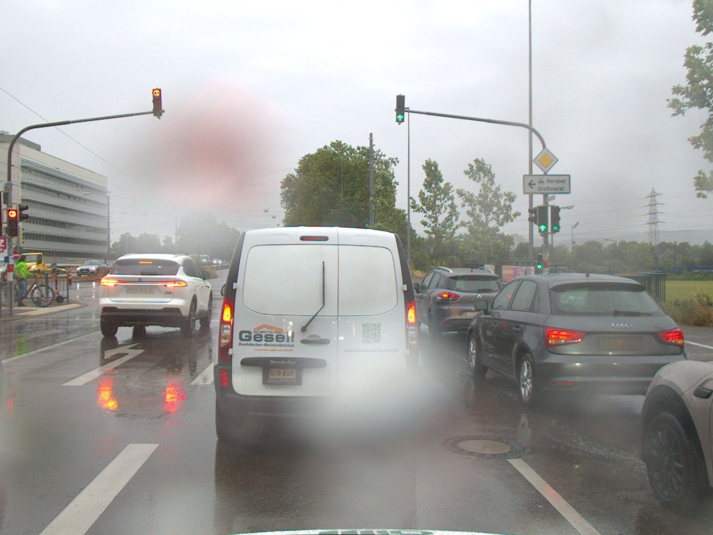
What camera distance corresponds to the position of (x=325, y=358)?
5729mm

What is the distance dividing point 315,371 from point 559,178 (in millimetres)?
19238

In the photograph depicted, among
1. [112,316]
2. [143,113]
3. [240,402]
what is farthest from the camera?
[143,113]

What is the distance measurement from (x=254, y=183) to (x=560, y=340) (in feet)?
12.0

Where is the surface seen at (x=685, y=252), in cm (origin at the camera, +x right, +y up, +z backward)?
(1004, 44, -2221)

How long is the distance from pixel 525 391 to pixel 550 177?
54.7 ft

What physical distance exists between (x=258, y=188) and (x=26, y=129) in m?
19.6

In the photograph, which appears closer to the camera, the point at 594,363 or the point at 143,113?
the point at 594,363

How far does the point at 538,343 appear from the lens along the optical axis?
758cm

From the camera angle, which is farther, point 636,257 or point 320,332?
point 636,257

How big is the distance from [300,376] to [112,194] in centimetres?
960

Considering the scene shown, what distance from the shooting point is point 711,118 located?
17452 millimetres

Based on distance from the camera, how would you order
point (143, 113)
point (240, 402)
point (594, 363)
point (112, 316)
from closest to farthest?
point (240, 402) < point (594, 363) < point (112, 316) < point (143, 113)

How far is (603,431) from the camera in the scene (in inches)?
285

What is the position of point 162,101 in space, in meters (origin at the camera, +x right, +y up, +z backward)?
(-6.04, 4.92, -22.28)

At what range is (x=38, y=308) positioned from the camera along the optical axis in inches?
887

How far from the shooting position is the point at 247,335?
5.71 meters

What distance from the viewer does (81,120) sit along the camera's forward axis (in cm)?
2241

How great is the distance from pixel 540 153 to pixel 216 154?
1931 cm

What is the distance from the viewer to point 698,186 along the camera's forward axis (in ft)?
60.2

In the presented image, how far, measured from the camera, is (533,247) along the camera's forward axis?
98.1 ft

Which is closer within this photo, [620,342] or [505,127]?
[620,342]

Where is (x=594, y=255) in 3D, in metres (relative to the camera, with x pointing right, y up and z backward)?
(7.61, 0.38, -23.21)
